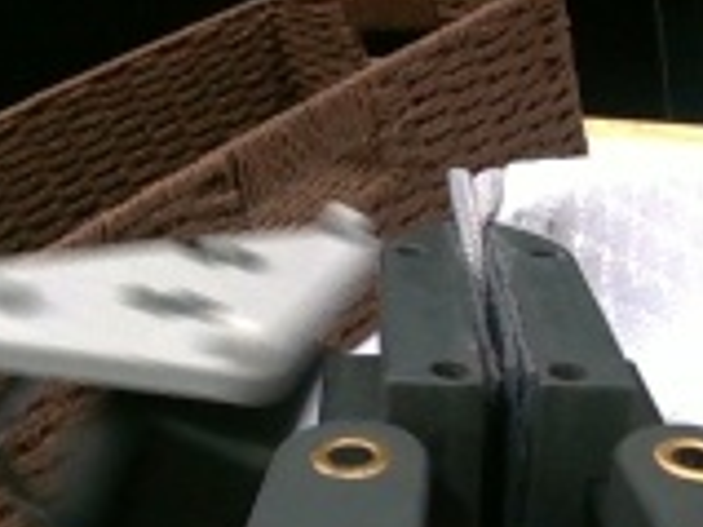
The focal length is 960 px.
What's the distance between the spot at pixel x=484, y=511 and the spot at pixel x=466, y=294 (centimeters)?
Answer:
2 cm
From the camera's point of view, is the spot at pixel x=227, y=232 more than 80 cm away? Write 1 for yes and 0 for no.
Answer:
0
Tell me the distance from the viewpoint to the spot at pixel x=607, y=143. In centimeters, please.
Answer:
59 cm
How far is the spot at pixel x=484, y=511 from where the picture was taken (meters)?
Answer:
0.09 m
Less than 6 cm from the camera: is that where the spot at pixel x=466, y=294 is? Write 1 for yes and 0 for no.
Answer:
0
